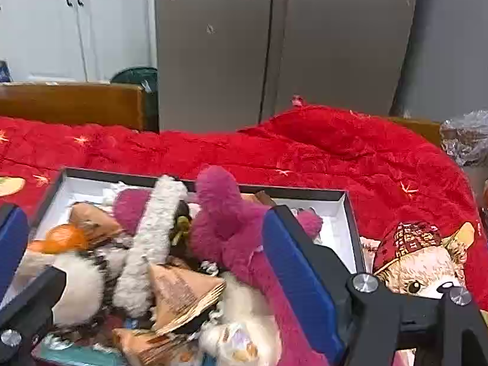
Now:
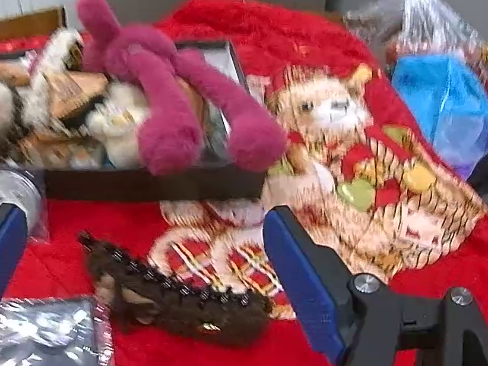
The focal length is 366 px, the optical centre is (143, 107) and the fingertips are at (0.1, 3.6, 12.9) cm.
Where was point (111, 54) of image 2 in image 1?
[233, 251]
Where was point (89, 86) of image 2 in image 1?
[204, 294]
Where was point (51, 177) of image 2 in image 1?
out of view
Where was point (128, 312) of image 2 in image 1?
out of view
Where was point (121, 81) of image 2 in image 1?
[239, 281]
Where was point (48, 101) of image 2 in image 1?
[150, 295]
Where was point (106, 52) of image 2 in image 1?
[226, 244]
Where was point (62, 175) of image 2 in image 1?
out of view
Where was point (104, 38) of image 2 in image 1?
[227, 232]
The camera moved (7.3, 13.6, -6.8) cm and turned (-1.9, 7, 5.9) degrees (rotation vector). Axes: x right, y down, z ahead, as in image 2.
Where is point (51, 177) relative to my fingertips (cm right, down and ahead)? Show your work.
Same point in image 1: out of view, so can't triangulate
Depth ≈ 27.7 cm
Right of the camera ≈ -7.2 cm
Down from the camera ≈ 5.5 cm
Offset = (right, down, depth) - fingertips = (-7.2, 5.5, 27.7) - (0.1, 3.6, 12.9) = (-7.3, 1.9, 14.8) cm
Would closing now pinch that exact spot? no
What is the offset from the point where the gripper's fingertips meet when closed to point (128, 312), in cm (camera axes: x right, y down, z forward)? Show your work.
Same point in image 1: out of view, so can't triangulate
Depth ≈ 19.7 cm
Right of the camera ≈ -0.9 cm
Down from the camera ≈ 12.4 cm
Offset = (right, down, depth) - fingertips = (-0.9, 12.4, 19.7) - (0.1, 3.6, 12.9) = (-1.0, 8.8, 6.8) cm
Would closing now pinch that exact spot? no
